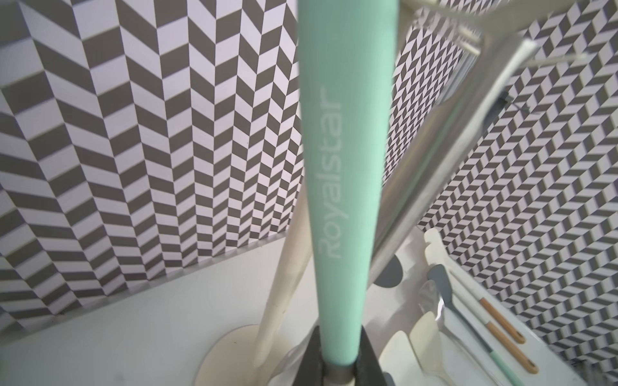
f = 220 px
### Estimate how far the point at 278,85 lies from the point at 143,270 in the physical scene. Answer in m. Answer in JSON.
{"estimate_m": 0.339}

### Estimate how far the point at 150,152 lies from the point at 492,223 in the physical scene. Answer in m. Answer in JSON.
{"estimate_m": 0.841}

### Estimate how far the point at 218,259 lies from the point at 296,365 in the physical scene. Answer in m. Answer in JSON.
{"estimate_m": 0.308}

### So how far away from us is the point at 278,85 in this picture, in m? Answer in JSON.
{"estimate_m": 0.303}

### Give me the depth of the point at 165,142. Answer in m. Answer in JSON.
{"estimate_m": 0.254}

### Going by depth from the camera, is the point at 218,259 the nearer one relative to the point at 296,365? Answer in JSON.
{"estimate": false}

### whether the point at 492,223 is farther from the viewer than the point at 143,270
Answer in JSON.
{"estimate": true}

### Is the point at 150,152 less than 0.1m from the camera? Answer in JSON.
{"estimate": false}

